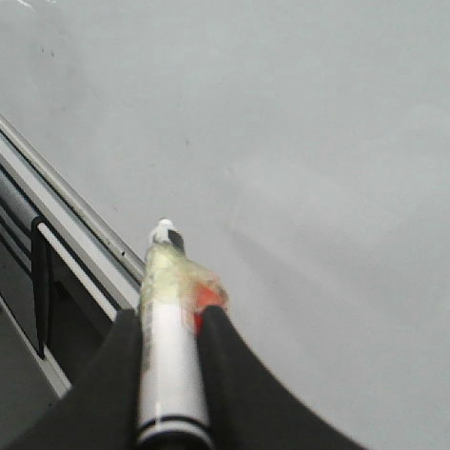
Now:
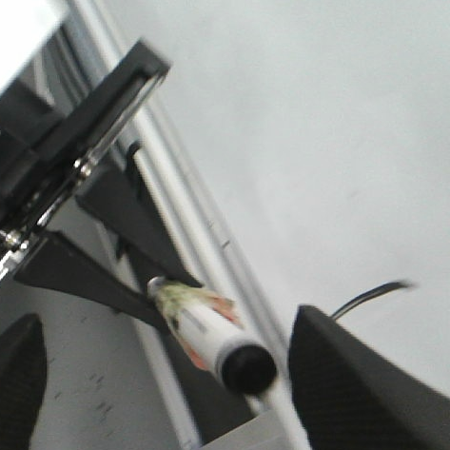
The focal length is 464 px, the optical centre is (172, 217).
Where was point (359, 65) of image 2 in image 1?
[165, 45]
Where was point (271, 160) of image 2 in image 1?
[135, 151]
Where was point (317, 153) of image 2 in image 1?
[160, 125]
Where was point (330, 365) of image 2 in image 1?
on the gripper
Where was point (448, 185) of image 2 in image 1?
[233, 96]
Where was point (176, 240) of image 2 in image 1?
[85, 286]
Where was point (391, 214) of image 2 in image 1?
[213, 140]
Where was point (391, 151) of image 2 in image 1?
[199, 94]
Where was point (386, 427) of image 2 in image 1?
on the gripper
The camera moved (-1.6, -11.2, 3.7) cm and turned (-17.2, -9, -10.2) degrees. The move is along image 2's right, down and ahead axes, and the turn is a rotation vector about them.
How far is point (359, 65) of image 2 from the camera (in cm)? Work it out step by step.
Match in image 1: (165, 45)
Lens distortion: small
Without the rotation = (165, 45) rotated by (17.2, 9, 10.2) degrees = (295, -135)
Shift in y = -135 - 65 = -200 px
Pixels from centre = -135 - 217 = -352 px
Depth = (focal length * move down - pixels from centre * move ahead) / shift = (464 * (-11.2) - (-352) * 3.7) / (-200) = (-5196.8 - (-1302.4)) / (-200) = -3894.4 / (-200) = 19.5 cm
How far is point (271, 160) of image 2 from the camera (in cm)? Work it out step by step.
Match in image 1: (135, 151)
Lens distortion: small
Without the rotation = (135, 151) rotated by (17.2, 9, 10.2) degrees = (235, -2)
Shift in y = -2 - 160 = -162 px
Pixels from centre = -2 - 217 = -219 px
Depth = (focal length * move down - pixels from centre * move ahead) / shift = (464 * (-11.2) - (-219) * 3.7) / (-162) = (-5196.8 - (-810.3)) / (-162) = -4386.5 / (-162) = 27.1 cm
